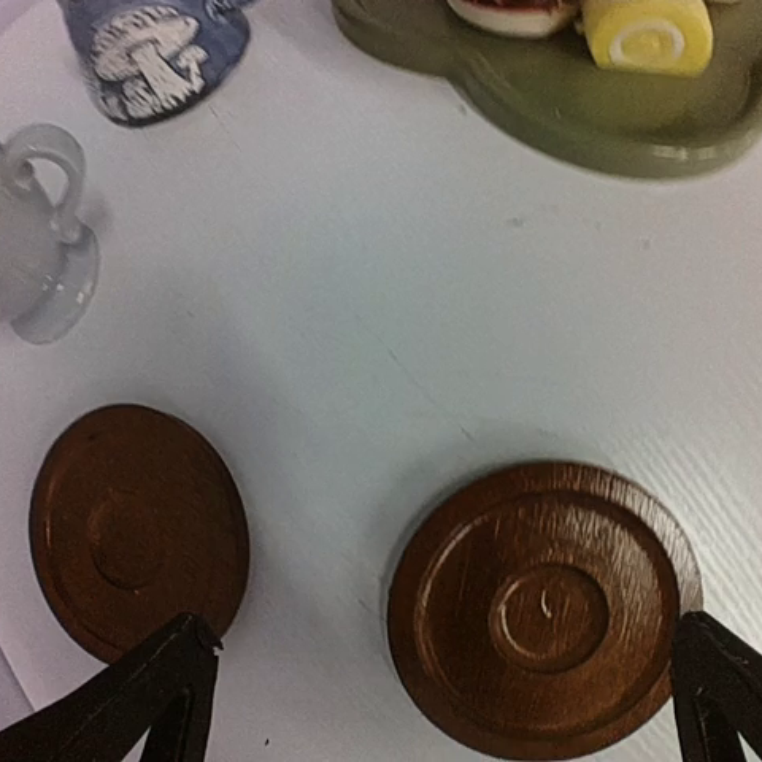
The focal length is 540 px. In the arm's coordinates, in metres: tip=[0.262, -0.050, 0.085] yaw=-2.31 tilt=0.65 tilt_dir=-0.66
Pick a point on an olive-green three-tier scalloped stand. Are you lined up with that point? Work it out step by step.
Olive-green three-tier scalloped stand: pixel (615, 123)
Where the gripper would land if lowered vertically: (463, 579)
Offset right in the image: about 0.068 m
Offset up in the image: about 0.180 m
Image right, in the arm's axes = (cos(yaw), sin(yaw)) = (cos(-2.31), sin(-2.31)) = (-0.674, -0.739)
Image up, in the arm's axes = (-sin(yaw), cos(yaw)) = (0.739, -0.674)
Move = offset right * image right + offset up * image up = 0.068 * (-0.674, -0.739) + 0.180 * (0.739, -0.674) = (0.087, -0.172) m
Target = tip + move = (0.262, -0.050) + (0.087, -0.172) = (0.349, -0.222) m
Length of the move = sqrt(0.087^2 + (-0.172)^2) = 0.193 m
Lined up (within 0.02 m)? 0.193 >= 0.02, so no
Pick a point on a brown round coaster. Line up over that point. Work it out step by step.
Brown round coaster: pixel (138, 523)
Where the gripper would land if lowered vertically: (463, 579)
Offset right in the image: about -0.128 m
Offset up in the image: about 0.013 m
Image right, in the arm's axes = (cos(yaw), sin(yaw)) = (cos(-2.31), sin(-2.31)) = (-0.674, -0.739)
Image up, in the arm's axes = (-sin(yaw), cos(yaw)) = (0.739, -0.674)
Move = offset right * image right + offset up * image up = -0.128 * (-0.674, -0.739) + 0.013 * (0.739, -0.674) = (0.096, 0.086) m
Target = tip + move = (0.262, -0.050) + (0.096, 0.086) = (0.358, 0.036) m
Length of the move = sqrt(0.096^2 + 0.086^2) = 0.129 m
Lined up already (within 0.02 m)? 0.129 >= 0.02, so no
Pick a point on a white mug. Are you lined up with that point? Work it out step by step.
White mug: pixel (26, 254)
Where the gripper would land if lowered vertically: (463, 579)
Offset right in the image: about -0.168 m
Offset up in the image: about 0.113 m
Image right, in the arm's axes = (cos(yaw), sin(yaw)) = (cos(-2.31), sin(-2.31)) = (-0.674, -0.739)
Image up, in the arm's axes = (-sin(yaw), cos(yaw)) = (0.739, -0.674)
Move = offset right * image right + offset up * image up = -0.168 * (-0.674, -0.739) + 0.113 * (0.739, -0.674) = (0.197, 0.048) m
Target = tip + move = (0.262, -0.050) + (0.197, 0.048) = (0.459, -0.002) m
Length of the move = sqrt(0.197^2 + 0.048^2) = 0.203 m
Lined up (within 0.02 m)? 0.203 >= 0.02, so no
